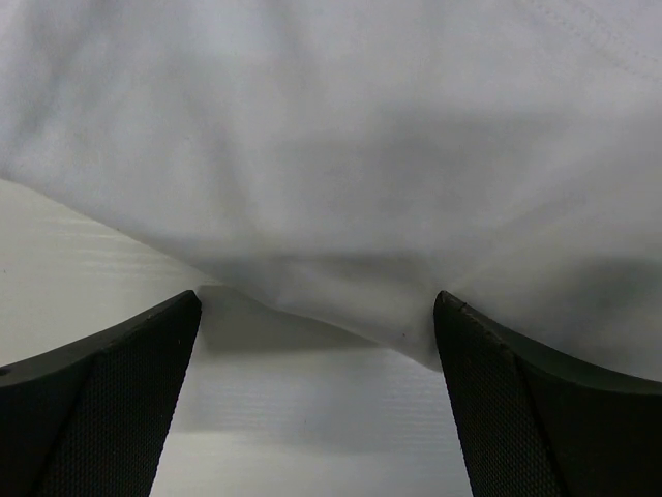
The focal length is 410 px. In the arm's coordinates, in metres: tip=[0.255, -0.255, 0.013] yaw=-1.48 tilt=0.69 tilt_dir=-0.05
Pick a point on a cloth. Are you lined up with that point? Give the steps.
Cloth: pixel (350, 159)
Spot straight below the gripper: (313, 294)
Offset right in the image ≈ 0.013 m
Offset up in the image ≈ 0.049 m
Image right, in the arm's axes = (cos(yaw), sin(yaw)) = (cos(-1.48), sin(-1.48)) = (0.091, -0.996)
Image up, in the arm's axes = (-sin(yaw), cos(yaw)) = (0.996, 0.091)
Move = offset right × image right + offset up × image up = 0.013 × (0.091, -0.996) + 0.049 × (0.996, 0.091) = (0.050, -0.008) m
Target = tip + move = (0.255, -0.255) + (0.050, -0.008) = (0.305, -0.263) m
Length of the move = √(0.050² + (-0.008)²) = 0.051 m
Lined up (within 0.02 m)? 0.051 ≥ 0.02, so no
